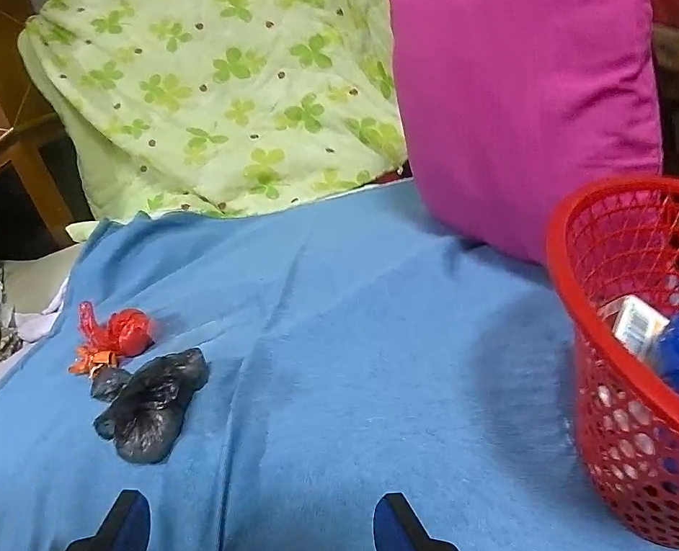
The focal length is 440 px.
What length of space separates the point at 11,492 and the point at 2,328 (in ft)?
1.889

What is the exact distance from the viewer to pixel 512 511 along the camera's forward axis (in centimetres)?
22.5

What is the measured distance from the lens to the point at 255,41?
98.0 cm

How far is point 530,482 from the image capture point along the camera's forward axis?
0.237 metres

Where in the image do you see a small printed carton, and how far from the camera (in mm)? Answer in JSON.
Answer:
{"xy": [636, 323], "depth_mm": 221}

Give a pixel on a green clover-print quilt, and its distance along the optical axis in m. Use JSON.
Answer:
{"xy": [222, 52], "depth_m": 0.991}

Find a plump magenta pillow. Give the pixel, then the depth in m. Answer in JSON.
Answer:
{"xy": [525, 67], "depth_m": 0.312}

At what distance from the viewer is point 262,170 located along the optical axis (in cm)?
96.4

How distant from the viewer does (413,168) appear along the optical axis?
21.90 inches

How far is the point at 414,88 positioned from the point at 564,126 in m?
0.208

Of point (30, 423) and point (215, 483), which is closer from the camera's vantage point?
point (215, 483)

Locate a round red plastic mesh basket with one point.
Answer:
[633, 449]

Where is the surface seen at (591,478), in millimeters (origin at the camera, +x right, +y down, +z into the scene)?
(164, 112, 224)

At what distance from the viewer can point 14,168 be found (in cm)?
95.8

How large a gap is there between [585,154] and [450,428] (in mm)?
231

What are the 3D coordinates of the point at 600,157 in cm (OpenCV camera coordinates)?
(20.0, -10.0, 28.9)

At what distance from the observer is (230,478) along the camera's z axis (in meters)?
0.282

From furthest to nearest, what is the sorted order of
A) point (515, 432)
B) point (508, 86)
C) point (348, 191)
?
point (348, 191), point (508, 86), point (515, 432)

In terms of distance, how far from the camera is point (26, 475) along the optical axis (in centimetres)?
35.0

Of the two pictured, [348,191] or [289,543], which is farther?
[348,191]

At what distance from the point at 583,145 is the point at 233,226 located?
2.205 feet
